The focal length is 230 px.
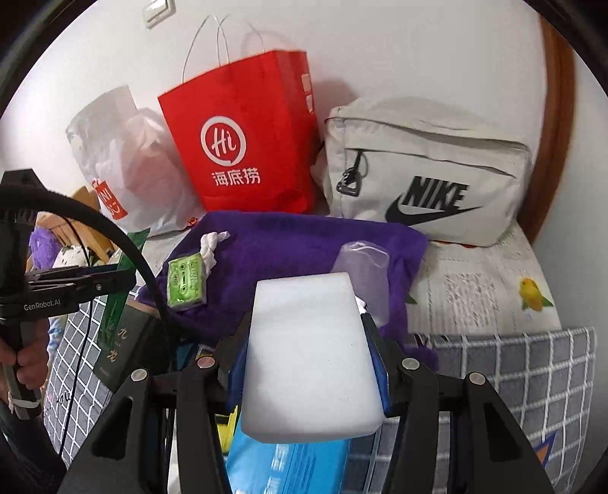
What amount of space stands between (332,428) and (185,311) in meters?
0.276

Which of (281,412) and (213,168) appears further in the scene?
(213,168)

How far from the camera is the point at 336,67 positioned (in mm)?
305

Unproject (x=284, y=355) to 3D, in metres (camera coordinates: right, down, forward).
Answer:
(-0.010, 0.039, 0.088)

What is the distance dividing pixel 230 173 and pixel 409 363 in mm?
365

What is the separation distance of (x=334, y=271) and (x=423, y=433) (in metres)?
0.255

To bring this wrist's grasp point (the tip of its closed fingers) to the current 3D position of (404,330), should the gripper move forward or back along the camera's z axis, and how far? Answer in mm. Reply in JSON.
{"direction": "forward", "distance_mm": 69}

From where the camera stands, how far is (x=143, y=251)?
416mm

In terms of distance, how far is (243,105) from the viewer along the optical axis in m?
0.258

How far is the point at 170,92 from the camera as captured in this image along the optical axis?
254 millimetres

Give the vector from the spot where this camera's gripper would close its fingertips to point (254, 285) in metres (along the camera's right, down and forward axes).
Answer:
(-0.072, 0.000, 0.173)

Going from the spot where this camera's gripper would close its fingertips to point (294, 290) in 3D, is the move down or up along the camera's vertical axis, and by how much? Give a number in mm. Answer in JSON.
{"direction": "up", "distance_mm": 20}

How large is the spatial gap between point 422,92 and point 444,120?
0.373 feet

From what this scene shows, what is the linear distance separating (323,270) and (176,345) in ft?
0.716

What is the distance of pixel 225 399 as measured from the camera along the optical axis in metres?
0.063

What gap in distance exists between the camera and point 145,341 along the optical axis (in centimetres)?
20.3

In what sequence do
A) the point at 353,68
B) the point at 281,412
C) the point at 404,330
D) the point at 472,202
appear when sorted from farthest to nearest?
the point at 353,68, the point at 472,202, the point at 404,330, the point at 281,412

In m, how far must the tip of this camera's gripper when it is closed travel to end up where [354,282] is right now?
0.152

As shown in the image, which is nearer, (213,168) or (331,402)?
(331,402)

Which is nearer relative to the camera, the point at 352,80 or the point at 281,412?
the point at 281,412

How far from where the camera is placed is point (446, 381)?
0.217 ft

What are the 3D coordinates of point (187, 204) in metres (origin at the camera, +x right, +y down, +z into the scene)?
(-0.247, -0.110, 0.423)

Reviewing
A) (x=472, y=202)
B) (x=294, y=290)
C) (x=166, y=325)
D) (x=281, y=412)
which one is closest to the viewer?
(x=281, y=412)

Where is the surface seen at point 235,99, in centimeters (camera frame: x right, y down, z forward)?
(-9.9, -21.6, 25.3)

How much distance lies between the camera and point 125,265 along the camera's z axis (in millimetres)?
170

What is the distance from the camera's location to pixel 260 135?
0.944ft

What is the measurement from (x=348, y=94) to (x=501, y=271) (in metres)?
0.388
